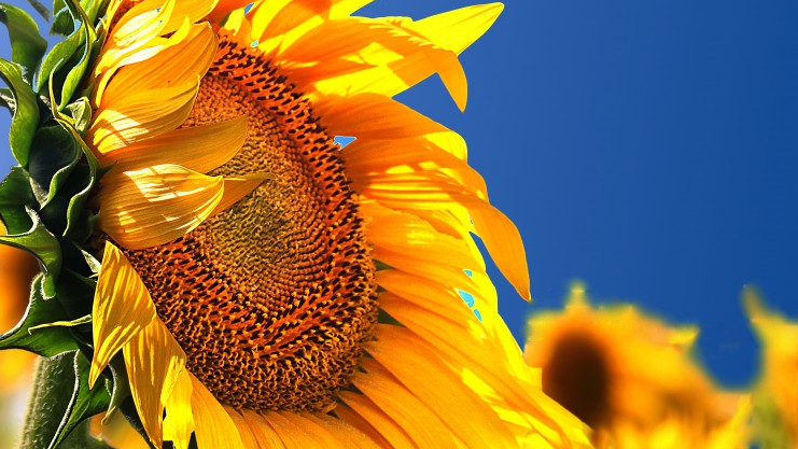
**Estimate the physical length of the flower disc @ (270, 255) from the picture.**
0.110 metres

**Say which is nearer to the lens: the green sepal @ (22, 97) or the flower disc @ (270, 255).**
The green sepal

